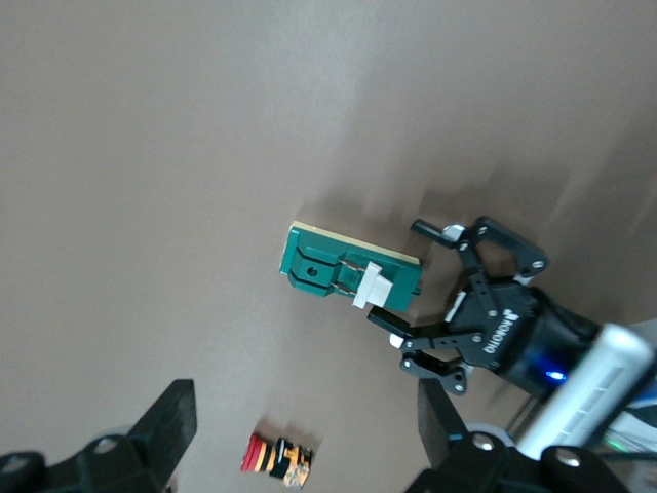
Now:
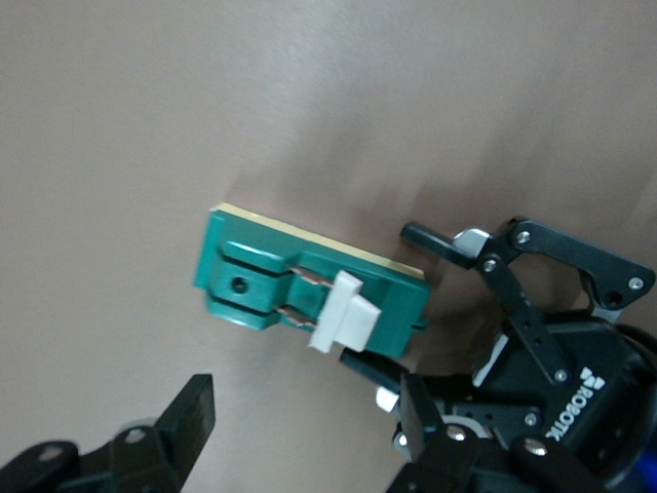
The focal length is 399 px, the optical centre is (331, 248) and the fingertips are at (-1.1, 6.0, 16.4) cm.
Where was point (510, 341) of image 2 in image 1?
[467, 294]
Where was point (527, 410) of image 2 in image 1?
[474, 334]
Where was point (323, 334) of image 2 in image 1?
[360, 298]
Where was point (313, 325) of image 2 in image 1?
[354, 293]
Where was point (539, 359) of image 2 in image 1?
[482, 304]
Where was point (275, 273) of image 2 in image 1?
[332, 264]
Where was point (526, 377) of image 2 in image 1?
[474, 314]
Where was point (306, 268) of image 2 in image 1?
[349, 260]
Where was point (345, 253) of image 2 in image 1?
[372, 250]
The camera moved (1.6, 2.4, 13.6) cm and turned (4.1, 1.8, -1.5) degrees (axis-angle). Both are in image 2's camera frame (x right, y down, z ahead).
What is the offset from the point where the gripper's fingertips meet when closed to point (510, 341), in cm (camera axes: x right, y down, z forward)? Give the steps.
Same point in image 1: (467, 294)
Lens distortion: small
Corrected for the turn = (467, 294) rotated by (-4.1, -1.8, 1.5) degrees = (453, 326)
Shift in x = 453 - 510 = -57 px
Pixels from centre = 453 - 331 = 122 px
Depth = (focal length * move right - pixels from centre * move ahead) / shift = (399 * 1.6 - 122 * 13.6) / (-57) = (638.4 - 1659.2) / (-57) = -1020.8 / (-57) = 17.9 cm
Right of the camera = (x - centre x) * depth / focal length = (510 - 331) * 17.9 / 399 = 8.0 cm
Down from the camera = (y - centre y) * depth / focal length = (341 - 248) * 17.9 / 399 = 4.2 cm
Offset = (right, down, depth) - fingertips = (8.0, 4.2, 17.9) - (-1.1, 6.0, 16.4) = (9.1, -1.8, 1.5) cm
Between the fingers? no
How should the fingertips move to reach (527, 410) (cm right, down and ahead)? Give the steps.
Same point in image 1: (474, 334)
Lens distortion: small
Corrected for the turn = (474, 334) rotated by (-4.1, -1.8, 1.5) degrees = (460, 367)
Shift in x = 460 - 527 = -67 px
Pixels from centre = 460 - 331 = 129 px
Depth = (focal length * move right - pixels from centre * move ahead) / shift = (399 * 1.6 - 129 * 13.6) / (-67) = (638.4 - 1754.4) / (-67) = -1116 / (-67) = 16.7 cm
Right of the camera ~ 8.3 cm
Down from the camera ~ 6.8 cm
Offset = (right, down, depth) - fingertips = (8.3, 6.8, 16.7) - (-1.1, 6.0, 16.4) = (9.4, 0.8, 0.3) cm
Between the fingers? no
